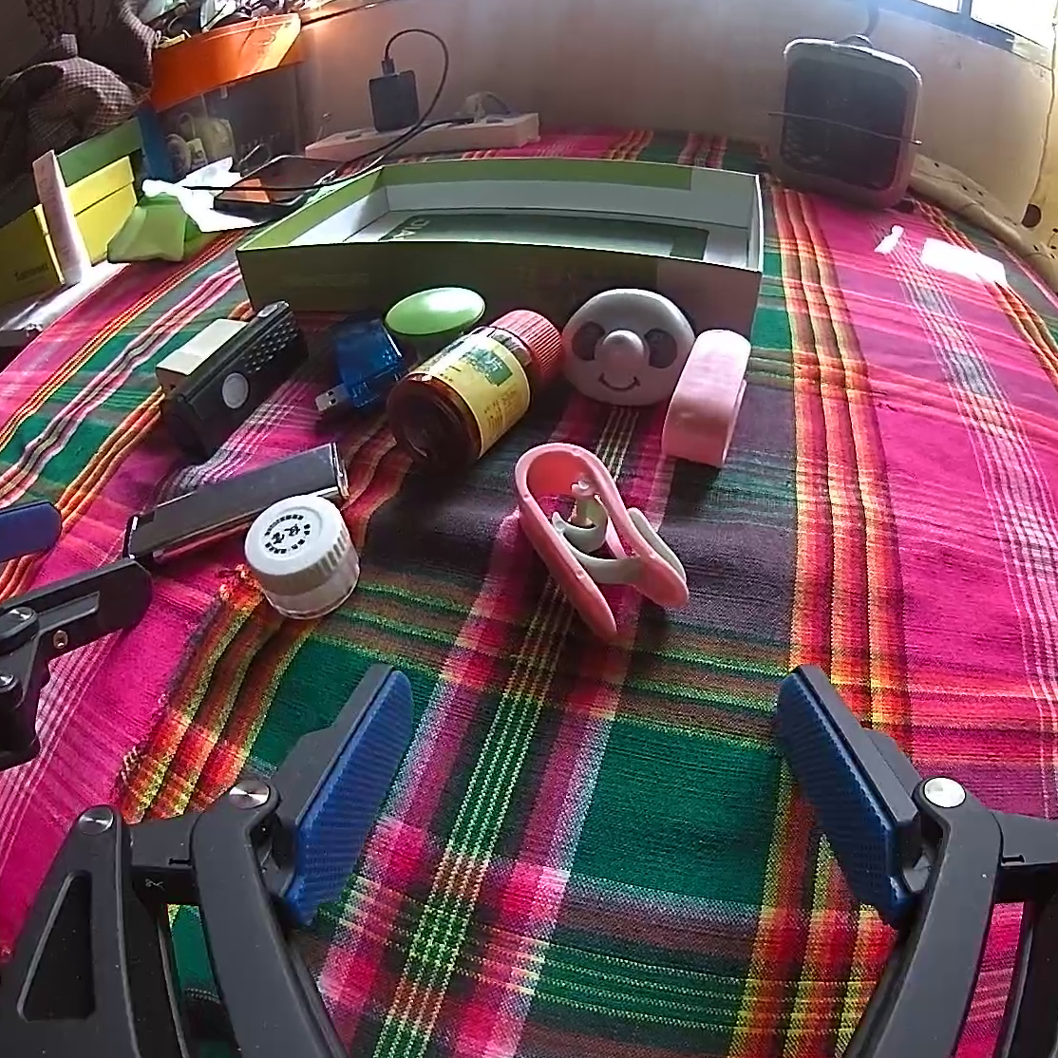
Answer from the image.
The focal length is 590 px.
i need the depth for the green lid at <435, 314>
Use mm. About 176 mm.
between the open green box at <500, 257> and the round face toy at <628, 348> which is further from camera The open green box.
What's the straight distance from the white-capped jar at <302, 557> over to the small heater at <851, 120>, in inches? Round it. About 18 in.
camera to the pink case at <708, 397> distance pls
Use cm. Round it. About 16 cm.
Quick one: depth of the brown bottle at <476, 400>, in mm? About 152 mm.
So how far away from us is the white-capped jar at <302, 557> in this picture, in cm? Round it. About 13 cm.
